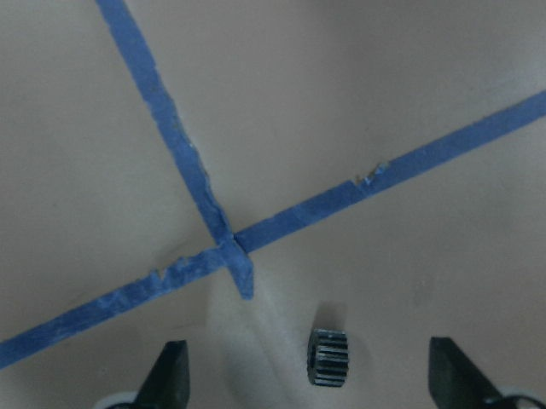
1. Depth of the surface at (484, 36) from the viewer?
15.2 centimetres
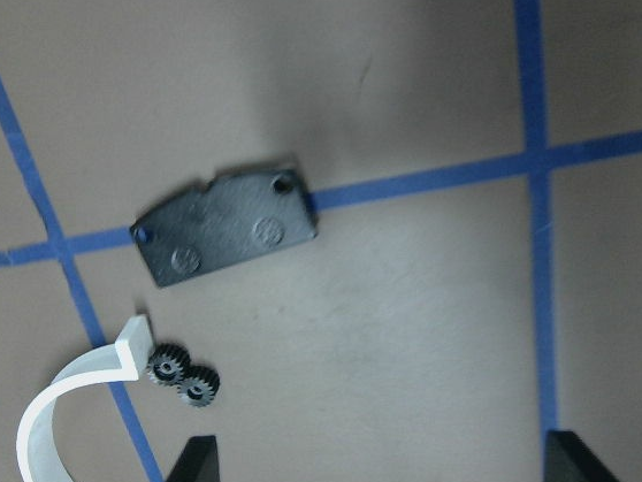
2. Depth of the surface at (138, 457) from the viewer?
33.4 centimetres
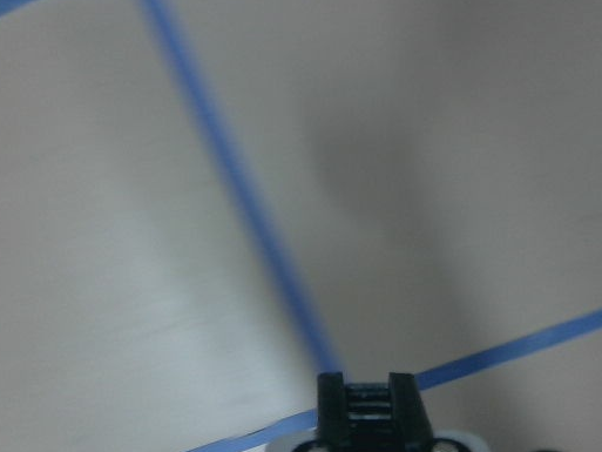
3. Depth of the surface at (447, 31) from the viewer?
25.2 centimetres
